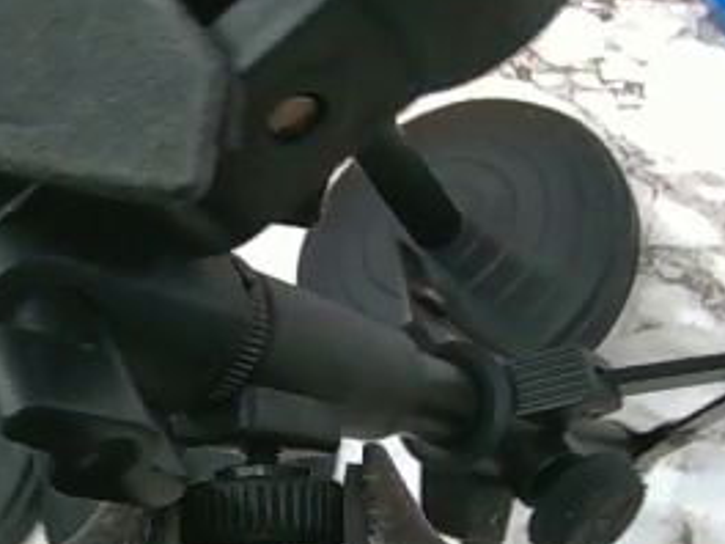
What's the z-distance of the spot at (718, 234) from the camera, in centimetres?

31.5cm or so.

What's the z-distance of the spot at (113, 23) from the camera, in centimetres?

8.8cm or so.

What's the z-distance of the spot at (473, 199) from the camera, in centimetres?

33.3cm or so.

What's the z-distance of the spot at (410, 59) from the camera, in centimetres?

9.9cm or so.

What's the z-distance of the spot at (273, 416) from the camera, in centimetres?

13.1cm or so.

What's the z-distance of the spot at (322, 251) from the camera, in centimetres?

35.5cm or so.

